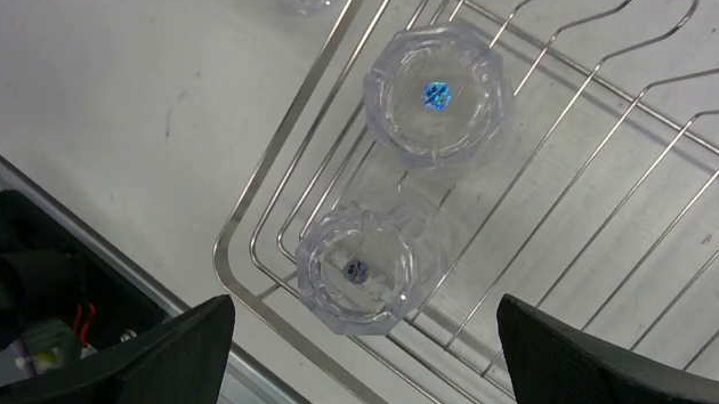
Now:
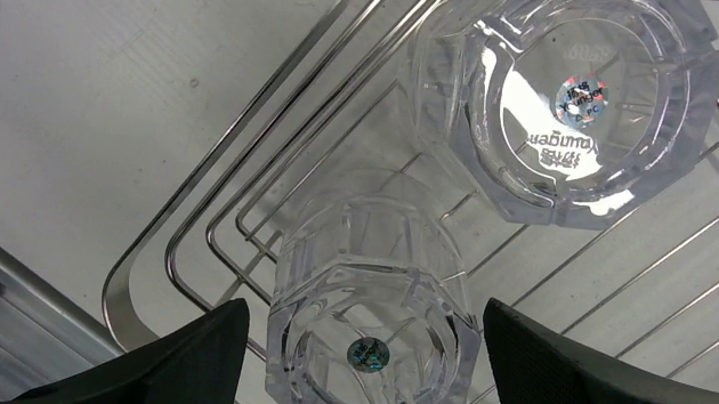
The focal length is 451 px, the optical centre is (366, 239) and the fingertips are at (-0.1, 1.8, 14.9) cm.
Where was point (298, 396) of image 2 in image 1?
[318, 303]
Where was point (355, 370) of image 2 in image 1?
[351, 282]
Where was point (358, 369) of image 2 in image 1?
[352, 281]
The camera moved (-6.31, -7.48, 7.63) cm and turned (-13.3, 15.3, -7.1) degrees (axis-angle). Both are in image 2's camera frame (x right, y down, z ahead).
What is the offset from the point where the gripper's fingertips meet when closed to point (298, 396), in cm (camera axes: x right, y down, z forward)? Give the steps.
Same point in image 1: (318, 303)
Lens distortion: small
Without the rotation = (318, 303) rotated by (13.3, -15.3, 7.1) degrees = (188, 183)
Shift in y = 183 - 396 = -213 px
Pixels from centre = 183 - 239 = -56 px
Depth = (focal length * move down - pixels from centre * move ahead) / shift = (451 * (-7.48) - (-56) * 7.63) / (-213) = (-3373.48 - (-427.28)) / (-213) = -2946.2 / (-213) = 13.8 cm
Right of the camera = (x - centre x) * depth / focal length = (298 - 366) * 13.8 / 451 = -2.1 cm
Down from the camera = (y - centre y) * depth / focal length = (396 - 239) * 13.8 / 451 = 4.8 cm
From the fingertips = (right, down, depth) - fingertips = (-2.1, 4.8, 13.8) - (-0.1, 1.8, 14.9) = (-2.0, 3.0, -1.1) cm
Between the fingers? maybe
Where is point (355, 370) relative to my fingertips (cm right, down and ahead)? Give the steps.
Same point in image 1: (351, 282)
Lens distortion: small
Without the rotation = (351, 282) rotated by (13.3, -15.3, 7.1) degrees = (227, 166)
Shift in y = 166 - 370 = -204 px
Pixels from centre = 166 - 239 = -73 px
Depth = (focal length * move down - pixels from centre * move ahead) / shift = (451 * (-7.48) - (-73) * 7.63) / (-204) = (-3373.48 - (-556.99)) / (-204) = -2816.49 / (-204) = 13.8 cm
Right of the camera = (x - centre x) * depth / focal length = (355 - 366) * 13.8 / 451 = -0.3 cm
Down from the camera = (y - centre y) * depth / focal length = (370 - 239) * 13.8 / 451 = 4.0 cm
From the fingertips = (right, down, depth) - fingertips = (-0.3, 4.0, 13.8) - (-0.1, 1.8, 14.9) = (-0.2, 2.2, -1.1) cm
Between the fingers? yes
